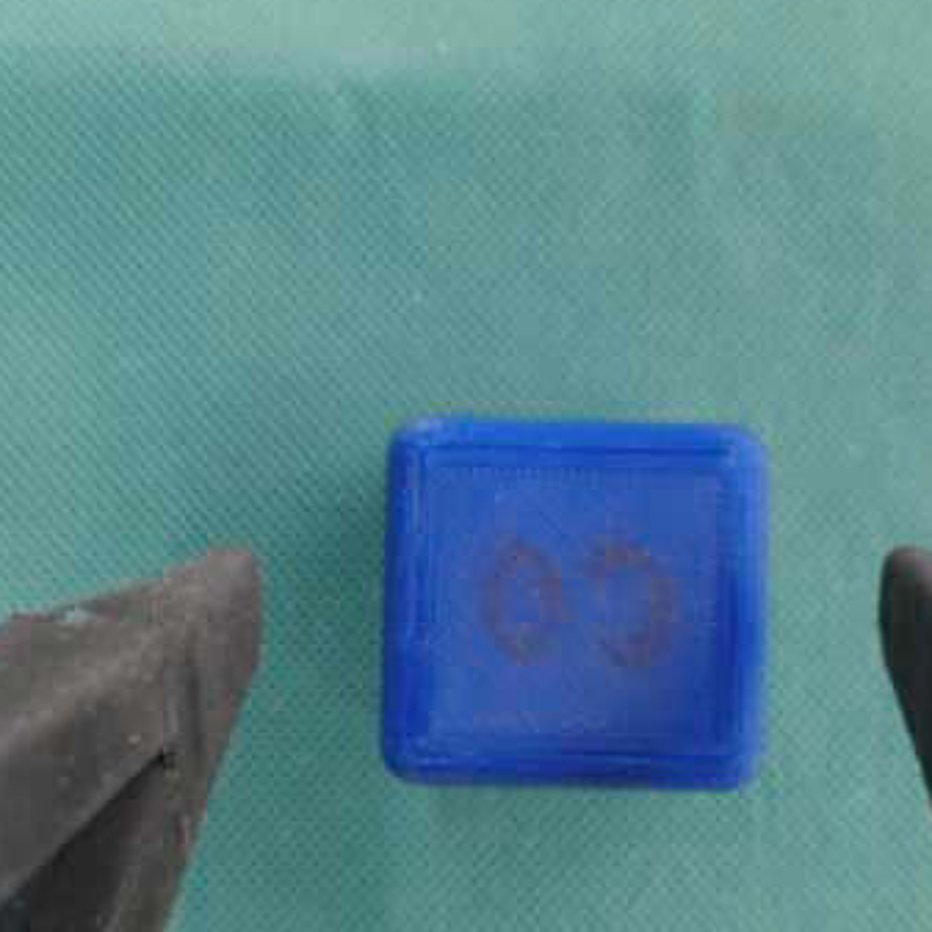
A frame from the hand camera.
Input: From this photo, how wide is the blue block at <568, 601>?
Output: 0.039 meters.
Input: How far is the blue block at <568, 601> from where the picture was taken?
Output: 0.178 meters.
